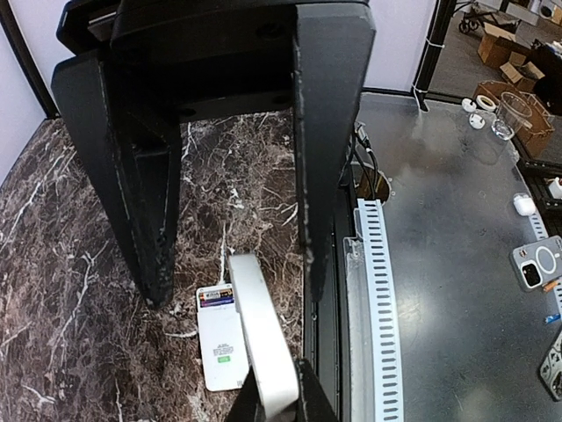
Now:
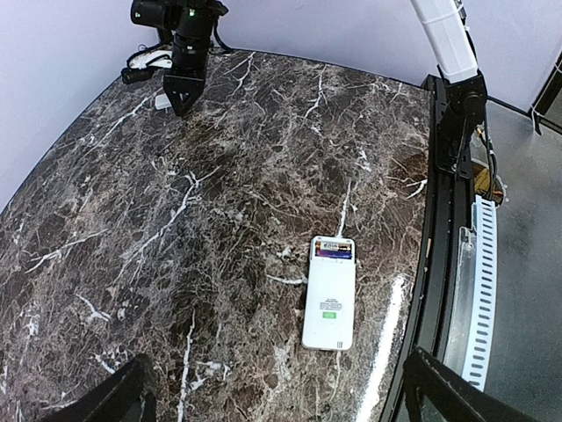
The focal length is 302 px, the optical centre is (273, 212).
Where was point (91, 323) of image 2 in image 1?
[42, 407]
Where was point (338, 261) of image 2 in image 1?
[222, 307]
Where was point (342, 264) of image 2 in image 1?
[226, 309]
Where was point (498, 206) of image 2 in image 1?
[384, 202]
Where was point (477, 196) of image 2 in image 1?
[359, 200]
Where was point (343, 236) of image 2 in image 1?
[225, 280]
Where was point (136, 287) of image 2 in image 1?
[66, 369]
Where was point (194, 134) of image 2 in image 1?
[83, 212]
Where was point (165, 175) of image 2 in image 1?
[66, 259]
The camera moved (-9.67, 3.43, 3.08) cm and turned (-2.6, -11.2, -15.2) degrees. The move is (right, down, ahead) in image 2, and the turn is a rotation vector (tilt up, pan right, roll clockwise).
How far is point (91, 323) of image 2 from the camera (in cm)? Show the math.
In image 1: (42, 407)
Lens distortion: too large to triangulate
Depth ≈ 32.3 cm
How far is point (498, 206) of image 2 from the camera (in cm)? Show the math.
In image 1: (384, 202)
Lens distortion: too large to triangulate
Depth ≈ 39.4 cm
